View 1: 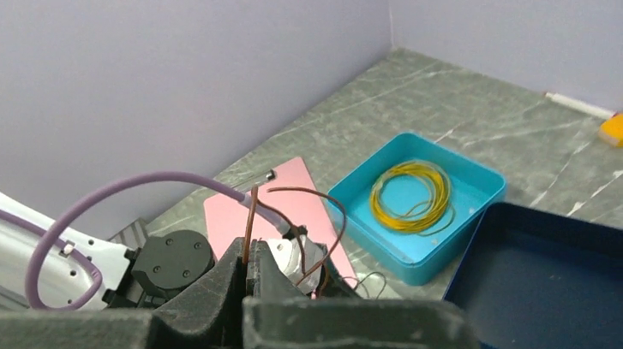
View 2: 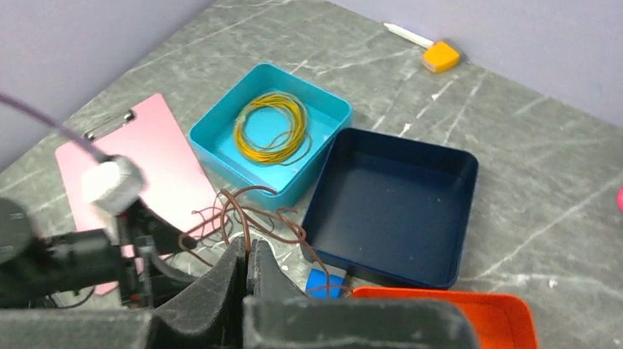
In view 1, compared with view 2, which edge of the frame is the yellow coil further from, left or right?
Left.
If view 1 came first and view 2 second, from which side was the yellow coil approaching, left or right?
Right.
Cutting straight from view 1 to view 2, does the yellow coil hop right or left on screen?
Left.
